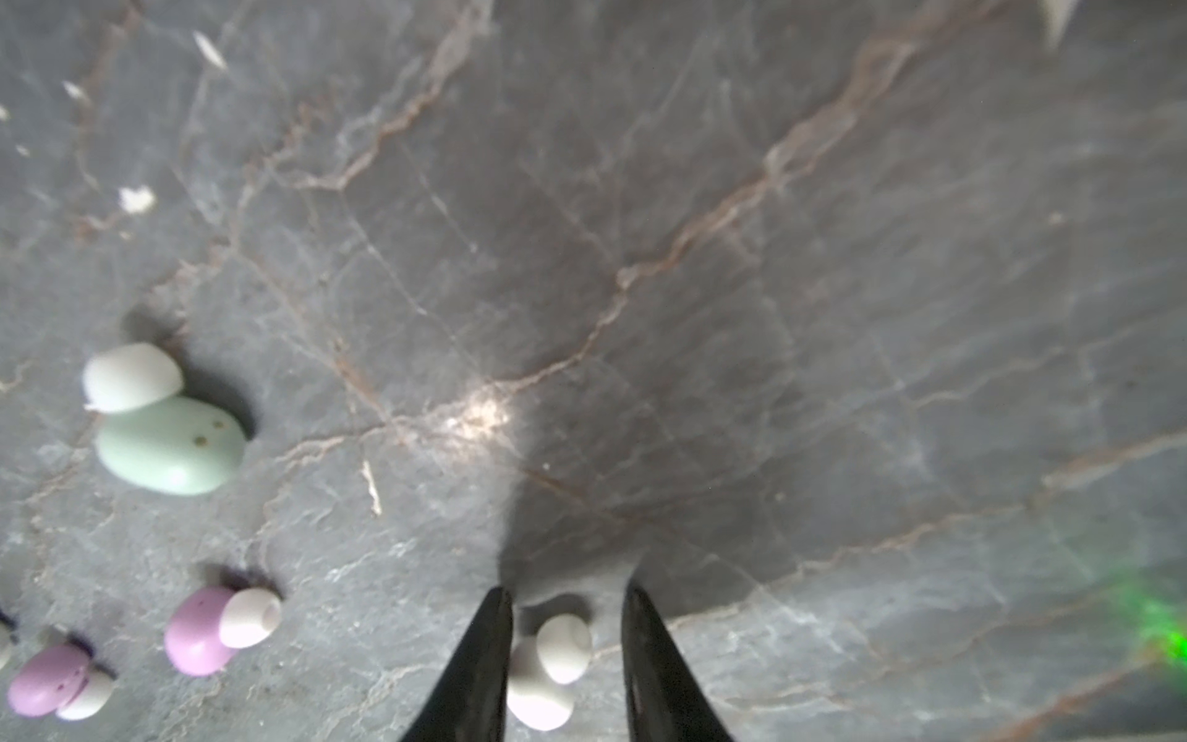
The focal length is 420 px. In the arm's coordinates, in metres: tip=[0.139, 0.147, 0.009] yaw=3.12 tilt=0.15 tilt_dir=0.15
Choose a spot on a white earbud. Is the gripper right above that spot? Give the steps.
White earbud: pixel (551, 669)
Where the gripper would land: (566, 597)
Error right in the image ≈ -0.002 m
Error up in the image ≈ -0.011 m
Image right, in the arm's axes = (cos(yaw), sin(yaw)) = (cos(3.12), sin(3.12)) = (-1.000, 0.022)
Image up, in the arm's axes = (-sin(yaw), cos(yaw)) = (-0.022, -1.000)
Move = error right × image right + error up × image up = -0.002 × (-1.000, 0.022) + (-0.011) × (-0.022, -1.000) = (0.002, 0.011) m
Target = tip + move = (0.139, 0.147) + (0.002, 0.011) = (0.141, 0.158) m
Length of the move = √(0.002² + 0.011²) = 0.011 m
Lined up (within 0.02 m)? 0.011 < 0.02, so yes
